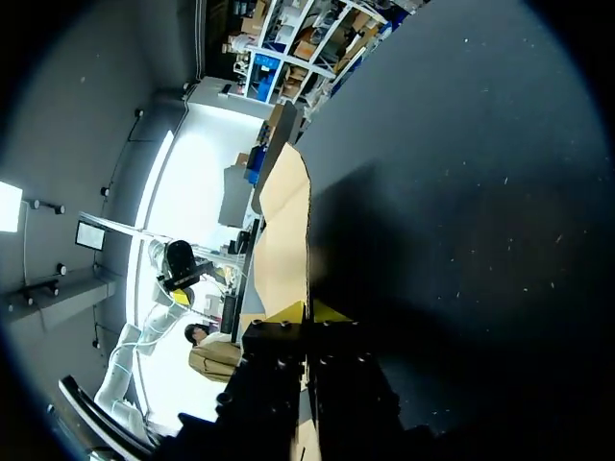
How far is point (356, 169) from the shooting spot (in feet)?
0.629

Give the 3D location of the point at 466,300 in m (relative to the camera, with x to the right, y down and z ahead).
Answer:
(0.069, 0.030, 0.065)

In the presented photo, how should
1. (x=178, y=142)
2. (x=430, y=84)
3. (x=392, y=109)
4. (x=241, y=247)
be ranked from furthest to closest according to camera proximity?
(x=178, y=142) → (x=241, y=247) → (x=392, y=109) → (x=430, y=84)

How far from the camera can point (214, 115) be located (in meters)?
3.040

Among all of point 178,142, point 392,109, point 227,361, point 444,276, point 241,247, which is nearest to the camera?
point 444,276

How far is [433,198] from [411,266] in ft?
0.133

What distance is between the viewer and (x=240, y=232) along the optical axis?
4.663 feet

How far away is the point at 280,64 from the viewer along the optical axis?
202.4cm

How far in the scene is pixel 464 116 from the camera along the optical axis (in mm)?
78

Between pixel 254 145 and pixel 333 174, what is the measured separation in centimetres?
344.9

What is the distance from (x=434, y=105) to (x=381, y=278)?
12.7 cm

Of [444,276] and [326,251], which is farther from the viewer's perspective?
[326,251]

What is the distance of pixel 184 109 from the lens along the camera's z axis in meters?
2.757

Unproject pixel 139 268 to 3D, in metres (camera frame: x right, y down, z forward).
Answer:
(-2.924, 0.644, 2.522)

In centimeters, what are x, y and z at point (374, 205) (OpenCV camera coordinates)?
(5.0, -2.0, 15.1)

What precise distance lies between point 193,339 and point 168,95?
158.01 inches

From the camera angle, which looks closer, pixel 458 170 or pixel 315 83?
pixel 458 170

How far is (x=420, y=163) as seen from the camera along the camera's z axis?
4.39 inches

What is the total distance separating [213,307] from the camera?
9.507 ft

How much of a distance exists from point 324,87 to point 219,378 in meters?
3.690

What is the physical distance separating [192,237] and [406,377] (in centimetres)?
347.3

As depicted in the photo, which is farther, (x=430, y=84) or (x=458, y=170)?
(x=430, y=84)

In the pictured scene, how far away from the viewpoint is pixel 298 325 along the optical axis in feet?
0.268
